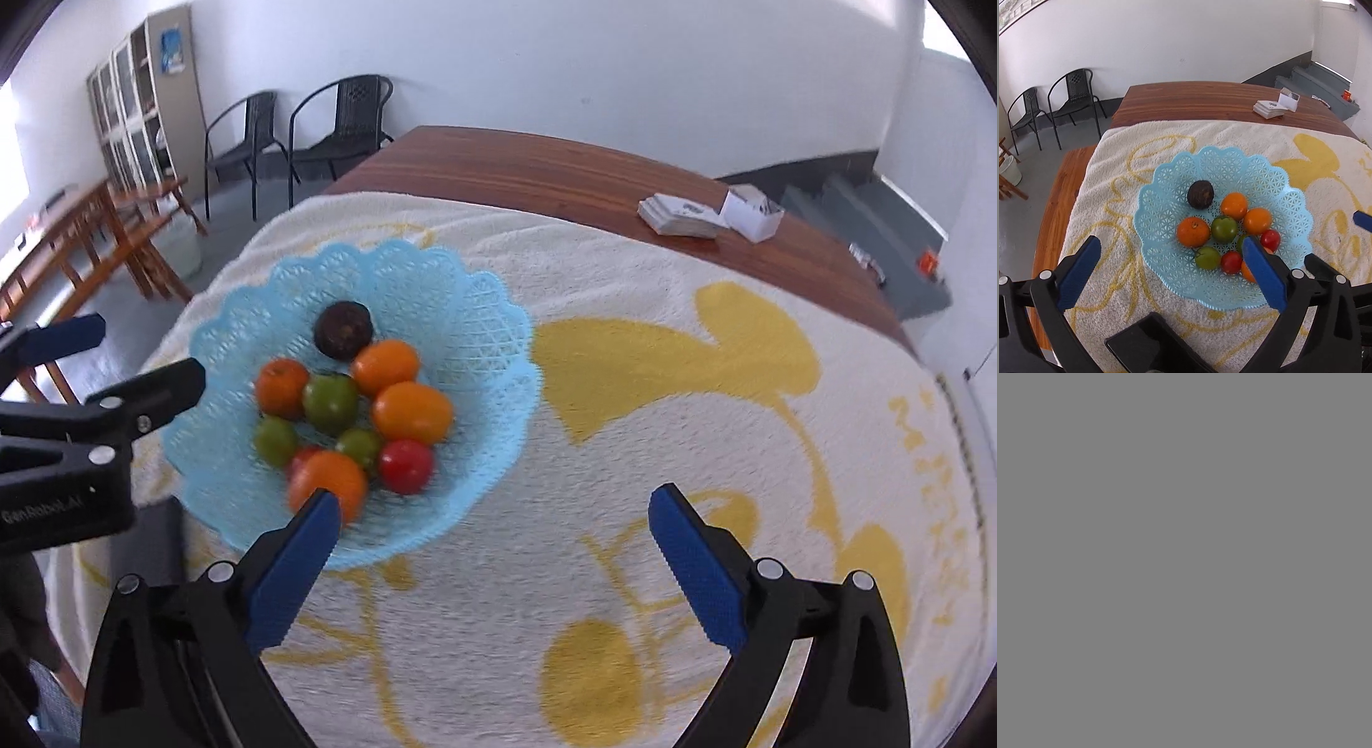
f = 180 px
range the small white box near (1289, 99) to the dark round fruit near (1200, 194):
54.5 cm
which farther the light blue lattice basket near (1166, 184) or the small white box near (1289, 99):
the small white box
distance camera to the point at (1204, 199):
23.4 cm
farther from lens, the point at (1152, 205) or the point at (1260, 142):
the point at (1260, 142)
